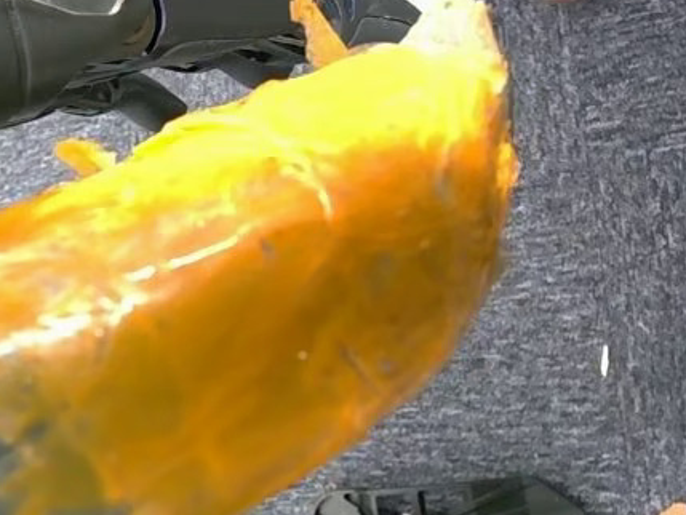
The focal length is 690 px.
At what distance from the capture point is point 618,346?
0.648m

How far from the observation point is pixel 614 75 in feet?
2.250

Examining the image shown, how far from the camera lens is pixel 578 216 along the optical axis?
2.222 feet

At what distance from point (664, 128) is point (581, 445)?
29.6 cm

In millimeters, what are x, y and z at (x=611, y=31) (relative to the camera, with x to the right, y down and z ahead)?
(252, -215, 693)

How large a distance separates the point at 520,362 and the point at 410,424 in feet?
0.404

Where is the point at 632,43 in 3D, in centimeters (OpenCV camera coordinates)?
(26.7, -20.0, 68.5)

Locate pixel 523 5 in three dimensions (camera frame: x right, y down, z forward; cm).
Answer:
(17.9, -25.5, 72.8)

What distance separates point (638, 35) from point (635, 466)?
0.393m

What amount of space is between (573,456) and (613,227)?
21.0cm

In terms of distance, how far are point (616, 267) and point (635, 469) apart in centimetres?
17.7

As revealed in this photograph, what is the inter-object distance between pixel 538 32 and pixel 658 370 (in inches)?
13.47

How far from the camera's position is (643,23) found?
2.247 ft

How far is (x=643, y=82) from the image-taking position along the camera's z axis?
67.6 cm

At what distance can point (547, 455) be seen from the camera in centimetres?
65.3

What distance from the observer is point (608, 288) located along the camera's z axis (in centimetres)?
65.8

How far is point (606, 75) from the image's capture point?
0.689 m

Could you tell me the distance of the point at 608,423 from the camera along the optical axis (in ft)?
2.102
